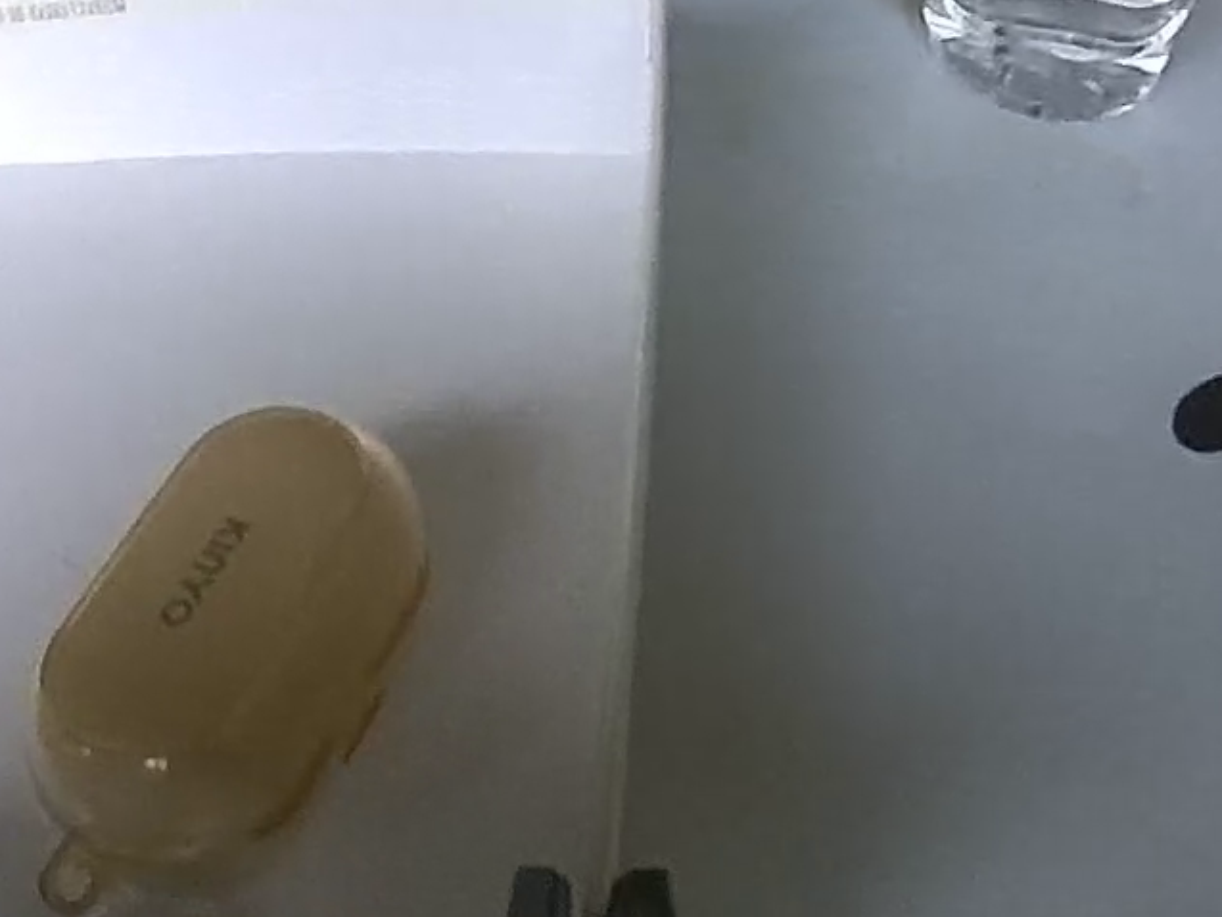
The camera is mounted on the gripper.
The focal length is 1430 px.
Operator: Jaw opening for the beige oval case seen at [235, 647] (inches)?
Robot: 1.6 in
